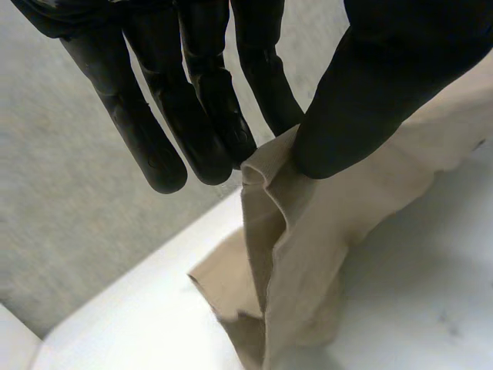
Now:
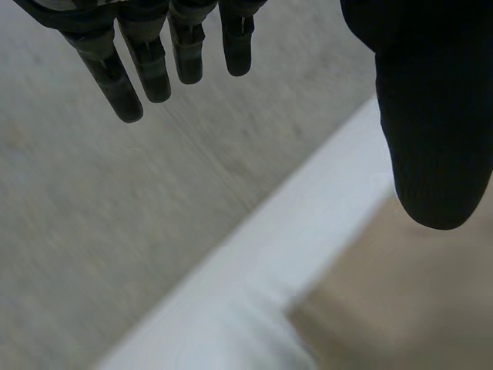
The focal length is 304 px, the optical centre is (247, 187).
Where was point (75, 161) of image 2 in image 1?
[89, 146]
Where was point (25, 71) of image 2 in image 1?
[57, 75]
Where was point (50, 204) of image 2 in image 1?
[68, 177]
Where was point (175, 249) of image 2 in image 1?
[158, 220]
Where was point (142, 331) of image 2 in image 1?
[128, 277]
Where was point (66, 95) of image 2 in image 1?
[86, 95]
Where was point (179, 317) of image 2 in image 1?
[155, 269]
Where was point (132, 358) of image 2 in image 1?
[119, 293]
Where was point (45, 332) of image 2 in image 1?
[57, 269]
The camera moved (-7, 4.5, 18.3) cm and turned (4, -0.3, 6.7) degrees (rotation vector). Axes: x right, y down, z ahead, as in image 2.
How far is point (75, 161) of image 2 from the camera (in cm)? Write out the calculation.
Match in image 1: (89, 146)
Lens distortion: small
Corrected for the turn = (89, 146) rotated by (-4, 0.3, -6.7) degrees = (89, 186)
Shift in y = 186 − 161 = 25 px
Pixels from centre = 186 − 187 = -1 px
Depth = (focal length × move down − pixels from centre × move ahead) / shift = (304 × 4.5 − (-1) × 18.3) / 25 = (1368 − (-18.3)) / 25 = 1386.3 / 25 = 55.5 cm
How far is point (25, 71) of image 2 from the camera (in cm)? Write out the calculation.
Match in image 1: (57, 75)
Lens distortion: small
Corrected for the turn = (57, 75) rotated by (-4, 0.3, -6.7) degrees = (53, 121)
Shift in y = 121 − 71 = 50 px
Pixels from centre = 121 − 187 = -66 px
Depth = (focal length × move down − pixels from centre × move ahead) / shift = (304 × 4.5 − (-66) × 18.3) / 50 = (1368 − (-1207.8)) / 50 = 2575.8 / 50 = 51.5 cm
